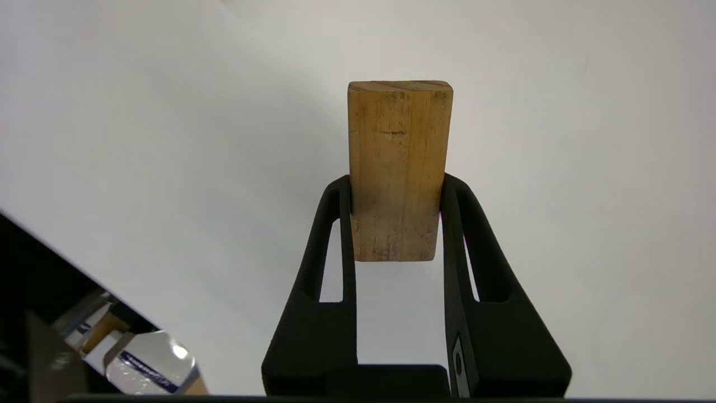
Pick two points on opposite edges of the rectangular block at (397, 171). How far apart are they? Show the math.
Real size ≈ 3.2 cm
Endpoints: (349, 171), (444, 171)
Size in the image = 444 − 349 = 95 px
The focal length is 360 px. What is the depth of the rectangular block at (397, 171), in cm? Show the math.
Depth = focal length × real size / size in the image = 360 × 3.2 / 95 = 12.1 cm
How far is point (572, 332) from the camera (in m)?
0.305
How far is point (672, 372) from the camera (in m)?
0.318
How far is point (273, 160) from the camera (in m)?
0.263
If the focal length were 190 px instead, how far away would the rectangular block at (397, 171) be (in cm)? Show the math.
Depth = focal length × real size / size in the image = 190 × 3.2 / 95 = 6.4 cm
